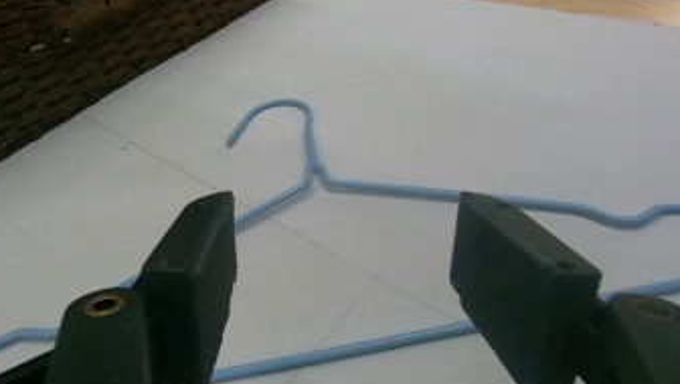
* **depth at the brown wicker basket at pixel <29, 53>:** 12 inches
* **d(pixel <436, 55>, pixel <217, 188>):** 8 inches
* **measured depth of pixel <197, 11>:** 16 inches
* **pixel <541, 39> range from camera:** 14 inches
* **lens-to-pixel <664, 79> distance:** 12 inches
